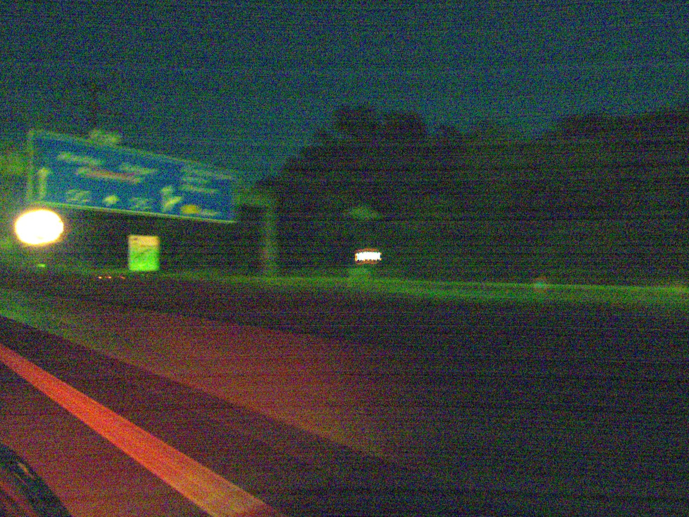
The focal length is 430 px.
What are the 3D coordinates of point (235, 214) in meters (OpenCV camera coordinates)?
(-9.08, -3.55, 36.33)

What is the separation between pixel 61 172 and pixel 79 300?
924 inches

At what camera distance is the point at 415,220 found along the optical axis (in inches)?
1293

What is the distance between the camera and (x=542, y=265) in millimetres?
24817

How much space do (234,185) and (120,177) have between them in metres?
8.97

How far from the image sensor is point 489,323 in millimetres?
3085

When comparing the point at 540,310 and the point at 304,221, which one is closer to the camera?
the point at 540,310

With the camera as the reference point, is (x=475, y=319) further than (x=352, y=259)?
No

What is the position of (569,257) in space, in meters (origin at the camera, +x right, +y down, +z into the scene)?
(12.55, -0.03, 23.47)

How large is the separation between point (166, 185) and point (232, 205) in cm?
551

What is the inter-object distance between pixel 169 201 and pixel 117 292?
2638 cm

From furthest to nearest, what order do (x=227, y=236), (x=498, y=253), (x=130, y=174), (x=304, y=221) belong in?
1. (x=227, y=236)
2. (x=304, y=221)
3. (x=130, y=174)
4. (x=498, y=253)

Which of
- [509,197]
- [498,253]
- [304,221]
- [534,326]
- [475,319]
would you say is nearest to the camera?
[534,326]

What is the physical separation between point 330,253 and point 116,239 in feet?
171

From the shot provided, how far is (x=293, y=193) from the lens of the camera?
5030 cm

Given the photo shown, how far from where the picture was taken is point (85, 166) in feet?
94.3

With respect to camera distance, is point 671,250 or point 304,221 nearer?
point 671,250

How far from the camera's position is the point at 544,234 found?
25.8 metres

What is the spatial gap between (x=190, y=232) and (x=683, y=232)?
186ft

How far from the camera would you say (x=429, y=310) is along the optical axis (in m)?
3.61

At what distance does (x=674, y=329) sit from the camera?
2.35 meters

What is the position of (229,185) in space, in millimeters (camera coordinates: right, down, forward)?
(-9577, -5946, 36327)

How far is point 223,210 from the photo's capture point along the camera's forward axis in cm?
3590
